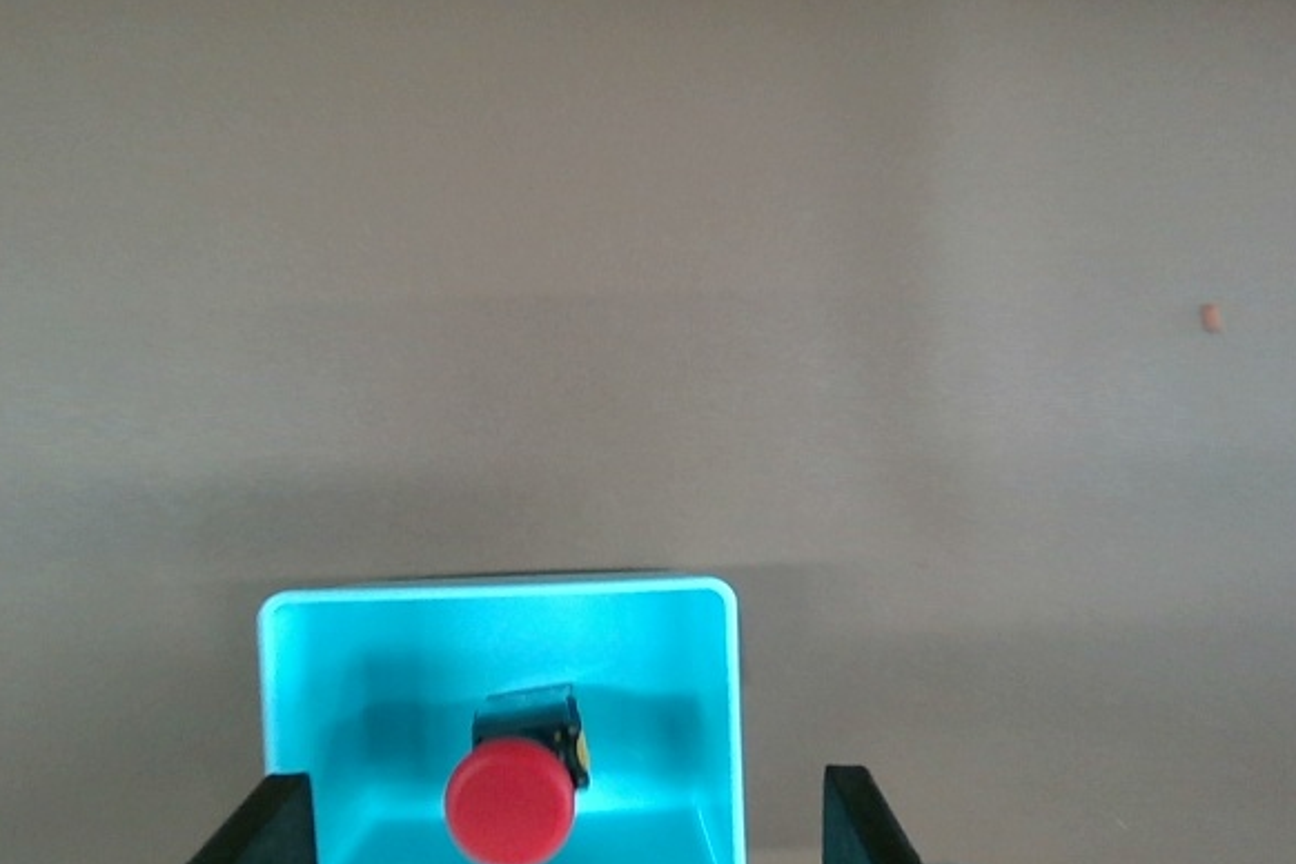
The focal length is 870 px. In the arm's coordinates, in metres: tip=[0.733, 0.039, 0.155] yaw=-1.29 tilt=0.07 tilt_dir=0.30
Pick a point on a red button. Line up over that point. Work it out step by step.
Red button: at (511, 804)
Where the gripper would land: (602, 619)
Error right in the picture ≈ -0.025 m
Error up in the picture ≈ -0.039 m
Picture right, in the arm's axes = (cos(yaw), sin(yaw)) = (cos(-1.29), sin(-1.29)) = (0.277, -0.961)
Picture up, in the arm's axes = (-sin(yaw), cos(yaw)) = (0.961, 0.277)
Move = error right × picture right + error up × picture up = -0.025 × (0.277, -0.961) + (-0.039) × (0.961, 0.277) = (-0.044, 0.013) m
New position = tip + move = (0.733, 0.039) + (-0.044, 0.013) = (0.689, 0.052) m
Length of the move = √((-0.044)² + 0.013²) = 0.046 m
Lined up already (within 0.02 m)? 0.046 ≥ 0.02, so no
